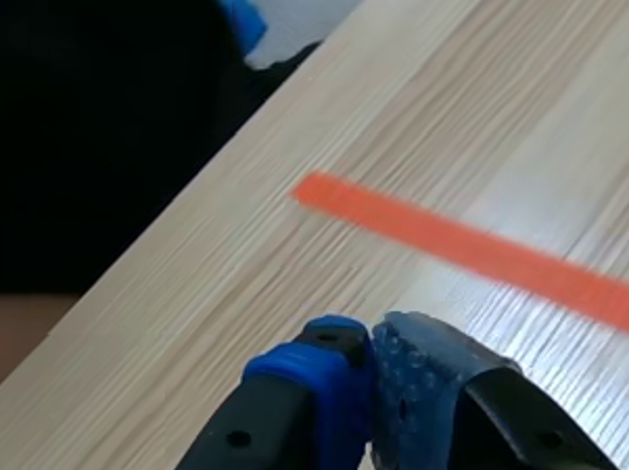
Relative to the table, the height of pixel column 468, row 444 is 177 millimetres.
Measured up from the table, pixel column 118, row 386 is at 0 millimetres.
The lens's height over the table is 258 millimetres.
